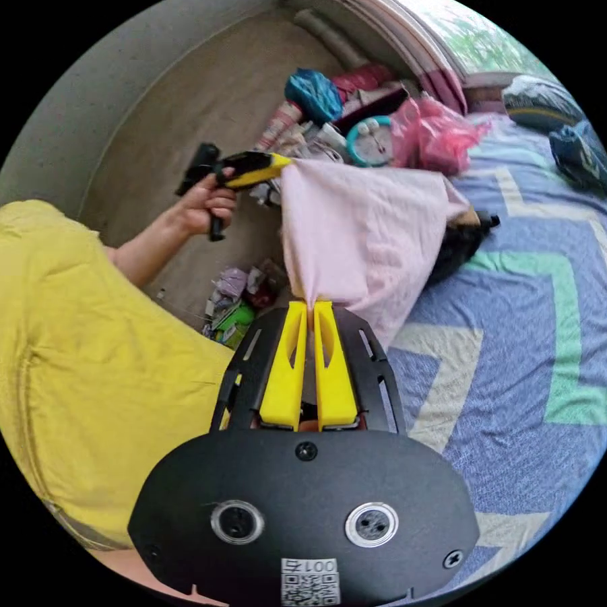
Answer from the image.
Can you tell how far point (259,230) is from the camera?
=> roughly 1660 mm
Checking: how far is point (244,137) from my camera right now?
=> roughly 1180 mm
Please compare point (216,183) and point (327,405) and say which is nearer to the camera.
=> point (327,405)
Does point (254,282) lie beyond 1000 mm of the camera?
=> yep
So is point (203,304) further from the camera than 1100 mm, would you say?
=> yep
camera to point (328,417) distance pls
=> roughly 59 mm
Not the pixel distance, the real one: how far is point (254,282) from point (327,405)?
=> roughly 1741 mm
